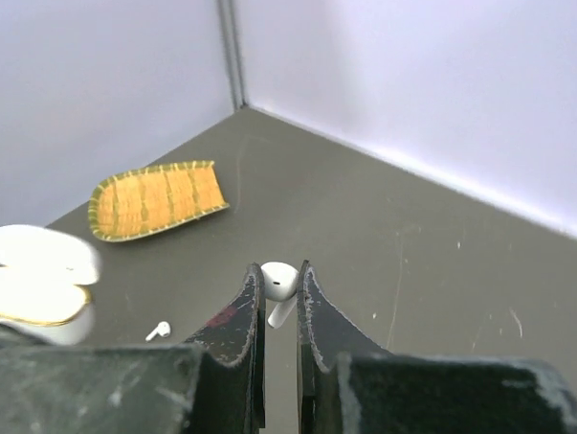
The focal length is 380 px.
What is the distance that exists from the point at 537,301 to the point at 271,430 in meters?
0.545

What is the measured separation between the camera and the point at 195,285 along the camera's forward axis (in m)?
0.528

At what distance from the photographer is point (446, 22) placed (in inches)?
21.31

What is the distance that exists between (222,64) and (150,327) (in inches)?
23.70

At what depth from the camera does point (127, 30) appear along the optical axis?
2.134 ft

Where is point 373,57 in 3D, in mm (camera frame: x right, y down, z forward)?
(147, -275, 644)

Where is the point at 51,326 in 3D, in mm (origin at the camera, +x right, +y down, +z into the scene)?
(-102, 47, 161)

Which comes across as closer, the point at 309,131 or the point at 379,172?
the point at 379,172

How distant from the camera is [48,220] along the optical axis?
0.678 m

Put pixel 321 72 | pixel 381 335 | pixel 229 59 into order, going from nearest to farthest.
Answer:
1. pixel 381 335
2. pixel 321 72
3. pixel 229 59

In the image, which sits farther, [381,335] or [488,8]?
[488,8]

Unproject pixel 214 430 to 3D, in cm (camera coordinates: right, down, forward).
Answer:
(-0.7, 1.9, 3.3)

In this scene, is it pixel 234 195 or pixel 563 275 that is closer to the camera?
pixel 563 275

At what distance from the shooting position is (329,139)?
78.0 cm

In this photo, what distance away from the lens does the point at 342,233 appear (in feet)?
1.931

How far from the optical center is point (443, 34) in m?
0.552

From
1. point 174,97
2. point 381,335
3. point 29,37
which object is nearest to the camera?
point 381,335

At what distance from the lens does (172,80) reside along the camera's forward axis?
30.04 inches

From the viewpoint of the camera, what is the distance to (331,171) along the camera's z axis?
0.702 m

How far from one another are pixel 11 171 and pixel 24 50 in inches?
7.30

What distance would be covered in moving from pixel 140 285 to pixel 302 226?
0.257 metres

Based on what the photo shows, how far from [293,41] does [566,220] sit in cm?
57.7

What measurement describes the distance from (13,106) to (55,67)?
0.087m
